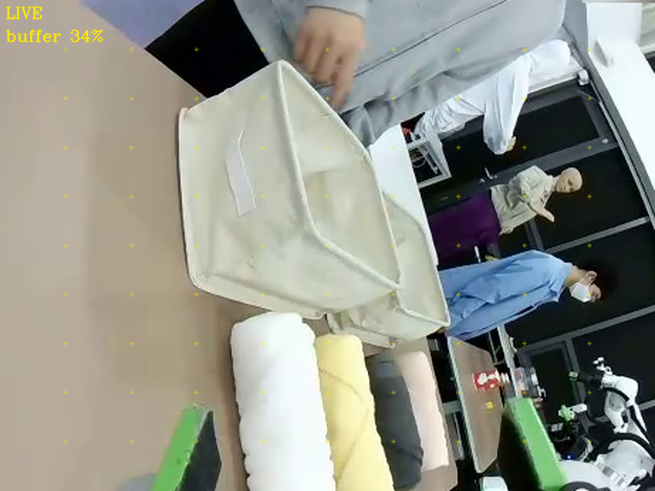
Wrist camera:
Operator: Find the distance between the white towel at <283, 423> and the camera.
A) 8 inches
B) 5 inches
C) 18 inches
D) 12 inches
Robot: C
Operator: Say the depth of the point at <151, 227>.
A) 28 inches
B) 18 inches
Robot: B
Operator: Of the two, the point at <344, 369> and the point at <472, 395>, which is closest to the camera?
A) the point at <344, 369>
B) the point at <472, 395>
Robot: A
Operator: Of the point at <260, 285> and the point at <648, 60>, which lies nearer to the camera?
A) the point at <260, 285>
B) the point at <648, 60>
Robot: A
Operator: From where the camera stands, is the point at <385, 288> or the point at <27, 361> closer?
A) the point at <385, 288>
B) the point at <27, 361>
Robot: B
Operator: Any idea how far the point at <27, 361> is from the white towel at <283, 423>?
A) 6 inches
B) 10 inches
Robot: B
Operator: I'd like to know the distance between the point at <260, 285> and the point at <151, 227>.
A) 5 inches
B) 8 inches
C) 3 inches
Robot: A
